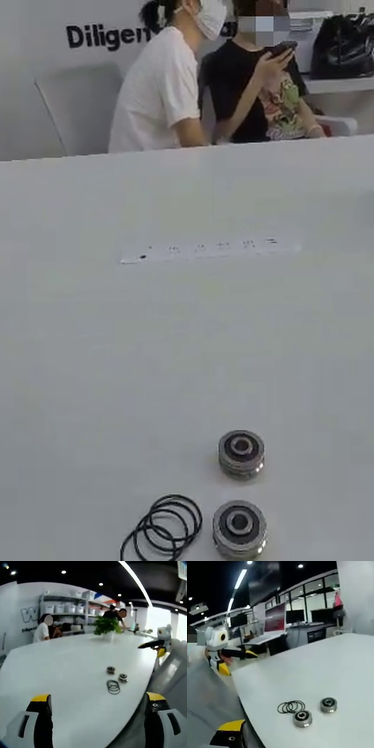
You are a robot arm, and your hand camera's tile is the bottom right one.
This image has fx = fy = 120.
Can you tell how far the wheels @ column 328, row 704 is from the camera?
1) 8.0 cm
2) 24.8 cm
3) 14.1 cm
2
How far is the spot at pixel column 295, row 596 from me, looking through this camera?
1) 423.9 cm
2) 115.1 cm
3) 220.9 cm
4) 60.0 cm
1
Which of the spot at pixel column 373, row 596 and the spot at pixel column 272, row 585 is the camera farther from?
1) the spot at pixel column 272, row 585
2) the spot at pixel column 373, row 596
2
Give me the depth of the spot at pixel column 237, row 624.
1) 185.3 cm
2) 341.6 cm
2
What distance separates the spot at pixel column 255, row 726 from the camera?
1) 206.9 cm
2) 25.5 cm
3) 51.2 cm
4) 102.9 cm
2
